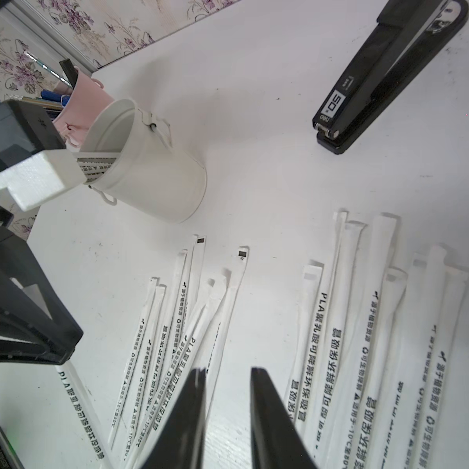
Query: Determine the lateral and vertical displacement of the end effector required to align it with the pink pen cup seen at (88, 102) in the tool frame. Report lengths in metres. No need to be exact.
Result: 0.20 metres left, 0.08 metres up
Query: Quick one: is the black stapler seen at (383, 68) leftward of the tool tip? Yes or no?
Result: no
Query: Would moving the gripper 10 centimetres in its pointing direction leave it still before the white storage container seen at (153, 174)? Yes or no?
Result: yes
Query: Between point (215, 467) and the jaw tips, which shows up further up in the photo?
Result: the jaw tips
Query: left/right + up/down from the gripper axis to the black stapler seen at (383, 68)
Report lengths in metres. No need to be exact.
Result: 0.13 metres right, 0.10 metres up
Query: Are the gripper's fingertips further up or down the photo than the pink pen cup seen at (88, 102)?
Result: down
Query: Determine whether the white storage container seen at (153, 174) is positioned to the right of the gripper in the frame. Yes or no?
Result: no
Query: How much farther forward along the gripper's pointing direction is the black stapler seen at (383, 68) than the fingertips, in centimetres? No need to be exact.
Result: 18 centimetres
